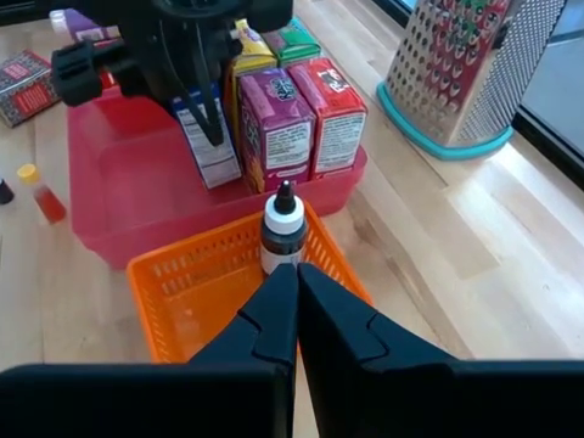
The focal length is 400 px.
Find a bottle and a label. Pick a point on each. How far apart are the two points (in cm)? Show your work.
Bottle: pixel (285, 226), depth ≈ 27.3 cm
Label: pixel (287, 140), depth ≈ 29.9 cm
Difference in the image plane ≈ 6.4 cm
Depth difference = 29.9 - 27.3 = 2.6 cm
Total distance = sqrt(difference in the image plane^2 + depth difference^2) = sqrt(6.4^2 + 2.6^2) = 6.9 cm
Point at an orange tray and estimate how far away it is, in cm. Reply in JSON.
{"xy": [196, 279], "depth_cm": 34.0}
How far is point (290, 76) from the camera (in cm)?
32.7
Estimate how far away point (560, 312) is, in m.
0.33
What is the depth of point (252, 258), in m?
0.35
